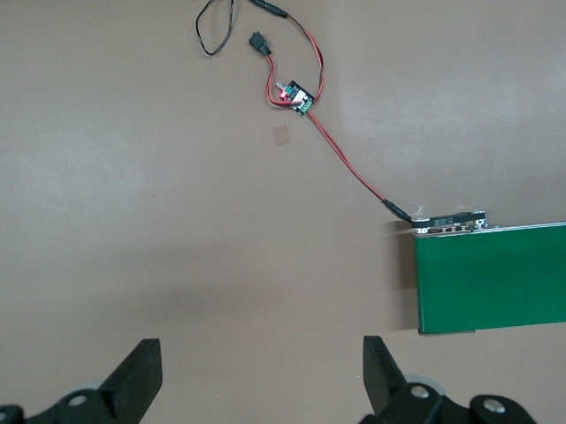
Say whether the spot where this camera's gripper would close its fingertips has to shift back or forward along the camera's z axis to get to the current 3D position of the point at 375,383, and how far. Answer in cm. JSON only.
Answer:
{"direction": "back", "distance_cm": 3.5}

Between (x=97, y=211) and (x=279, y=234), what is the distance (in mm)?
312

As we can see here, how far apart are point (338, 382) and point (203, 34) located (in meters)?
0.63

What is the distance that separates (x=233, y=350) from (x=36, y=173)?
0.45m

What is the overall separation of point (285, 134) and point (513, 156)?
0.37 metres

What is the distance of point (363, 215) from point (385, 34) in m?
0.29

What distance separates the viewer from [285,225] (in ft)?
1.89

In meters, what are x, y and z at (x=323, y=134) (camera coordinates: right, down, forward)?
(0.061, -0.132, 0.559)

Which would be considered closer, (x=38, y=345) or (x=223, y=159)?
(x=223, y=159)

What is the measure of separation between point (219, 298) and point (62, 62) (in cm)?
46.9

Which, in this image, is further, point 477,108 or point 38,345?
point 38,345

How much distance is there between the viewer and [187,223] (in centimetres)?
57.9

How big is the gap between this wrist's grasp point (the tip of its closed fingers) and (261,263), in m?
0.42

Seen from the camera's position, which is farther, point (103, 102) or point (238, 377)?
point (238, 377)

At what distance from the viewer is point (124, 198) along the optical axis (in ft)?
1.90

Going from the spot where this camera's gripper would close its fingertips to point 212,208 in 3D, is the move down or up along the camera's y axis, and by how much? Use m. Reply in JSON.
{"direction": "up", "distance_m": 0.074}

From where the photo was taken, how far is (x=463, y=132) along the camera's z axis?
0.55 metres

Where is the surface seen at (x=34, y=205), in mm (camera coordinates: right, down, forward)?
(-432, -18, 582)

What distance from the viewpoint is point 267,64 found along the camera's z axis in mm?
549

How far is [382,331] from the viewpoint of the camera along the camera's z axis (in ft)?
1.93

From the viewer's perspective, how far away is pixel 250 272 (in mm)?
585

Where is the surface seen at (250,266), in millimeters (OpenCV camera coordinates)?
(-60, 86, 584)

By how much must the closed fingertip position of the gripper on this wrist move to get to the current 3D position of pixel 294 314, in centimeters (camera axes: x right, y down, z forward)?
(2.5, 10.7, 42.6)

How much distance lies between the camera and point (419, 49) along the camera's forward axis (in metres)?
0.54

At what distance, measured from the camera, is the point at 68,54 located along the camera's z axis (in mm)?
555
